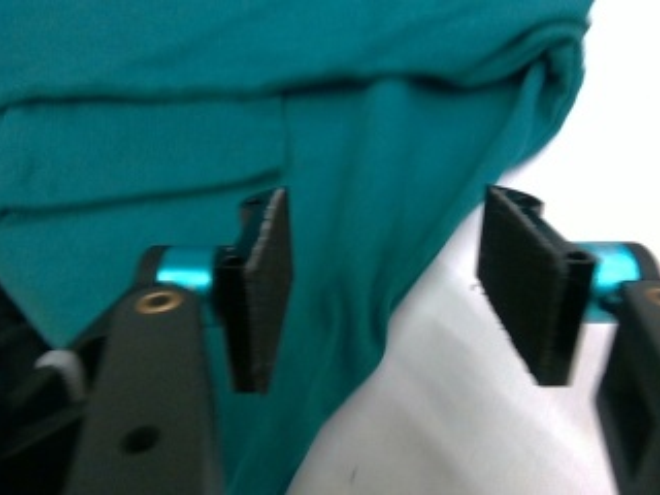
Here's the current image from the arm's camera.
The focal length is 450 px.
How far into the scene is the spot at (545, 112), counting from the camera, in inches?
6.6 inches
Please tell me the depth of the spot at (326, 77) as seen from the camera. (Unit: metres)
0.174 metres
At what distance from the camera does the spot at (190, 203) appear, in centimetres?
17.8 centimetres
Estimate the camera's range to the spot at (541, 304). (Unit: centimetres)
8.2 centimetres
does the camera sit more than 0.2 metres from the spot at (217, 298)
No
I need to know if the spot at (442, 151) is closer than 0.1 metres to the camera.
No
